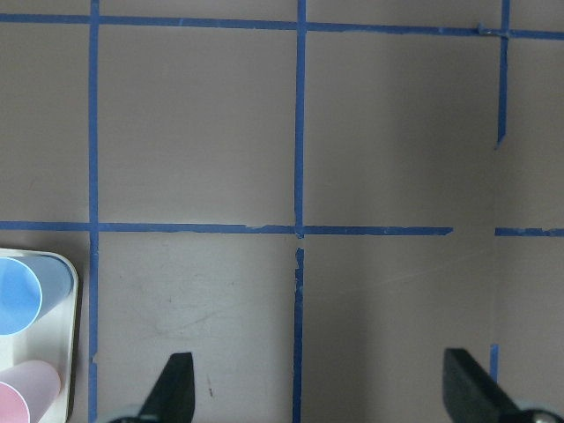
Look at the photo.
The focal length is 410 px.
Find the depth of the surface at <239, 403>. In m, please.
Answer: ~0.489 metres.
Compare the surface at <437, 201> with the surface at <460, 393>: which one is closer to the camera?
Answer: The surface at <460, 393>.
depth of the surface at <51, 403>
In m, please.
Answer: ~0.450 metres.
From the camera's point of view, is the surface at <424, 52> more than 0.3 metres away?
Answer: Yes.
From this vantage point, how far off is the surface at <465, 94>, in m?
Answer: ~0.489 metres.
